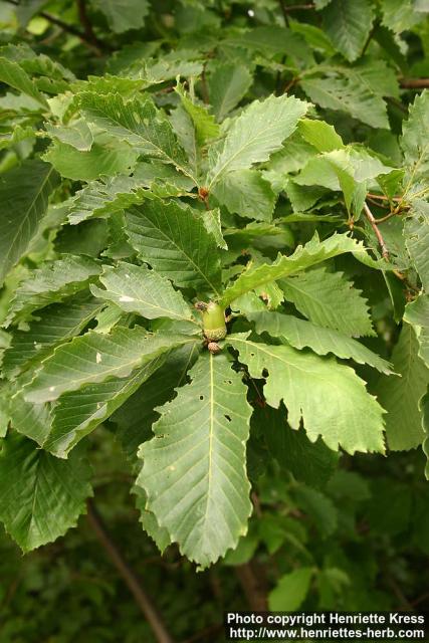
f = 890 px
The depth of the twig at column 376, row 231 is 25.4 inches.
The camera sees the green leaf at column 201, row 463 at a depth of 20.3 inches.
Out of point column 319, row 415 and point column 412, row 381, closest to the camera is point column 319, row 415.
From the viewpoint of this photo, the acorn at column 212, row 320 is 22.6 inches away.
